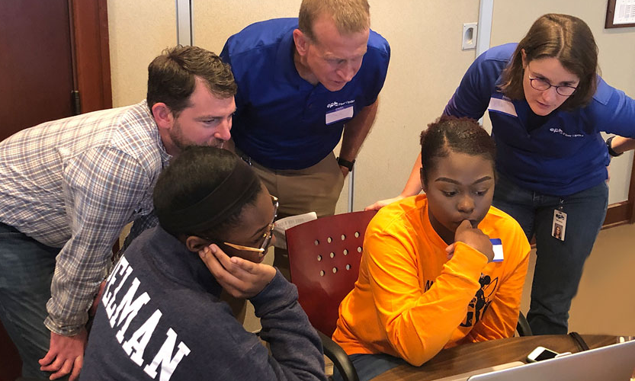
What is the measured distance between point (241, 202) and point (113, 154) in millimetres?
631

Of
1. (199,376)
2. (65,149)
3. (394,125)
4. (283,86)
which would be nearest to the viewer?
(199,376)

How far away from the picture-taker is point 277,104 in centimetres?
219

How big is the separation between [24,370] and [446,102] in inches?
98.0

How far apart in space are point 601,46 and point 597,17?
0.66 ft

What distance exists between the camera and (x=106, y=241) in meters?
1.66

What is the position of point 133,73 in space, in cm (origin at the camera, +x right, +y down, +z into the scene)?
(-77, -49, 262)

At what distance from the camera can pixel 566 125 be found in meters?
2.06

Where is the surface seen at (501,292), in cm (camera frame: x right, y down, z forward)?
(49, 27, 166)

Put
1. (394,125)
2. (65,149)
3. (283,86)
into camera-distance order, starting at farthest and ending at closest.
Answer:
(394,125) → (283,86) → (65,149)

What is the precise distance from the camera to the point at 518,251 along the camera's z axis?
167 centimetres

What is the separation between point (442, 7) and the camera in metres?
3.28

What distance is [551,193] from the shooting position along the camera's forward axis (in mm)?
2227

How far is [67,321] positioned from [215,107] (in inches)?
28.2

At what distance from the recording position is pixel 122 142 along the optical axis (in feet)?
5.36

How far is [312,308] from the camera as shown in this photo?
1.89 meters

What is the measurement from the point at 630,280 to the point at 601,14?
165cm

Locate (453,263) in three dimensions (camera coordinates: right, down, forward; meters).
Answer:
(0.31, 0.17, 1.44)

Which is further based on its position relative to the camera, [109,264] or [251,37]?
[251,37]

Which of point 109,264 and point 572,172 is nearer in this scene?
point 109,264

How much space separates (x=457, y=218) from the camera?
1551mm

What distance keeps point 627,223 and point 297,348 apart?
4046mm

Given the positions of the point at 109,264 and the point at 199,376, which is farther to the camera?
the point at 109,264
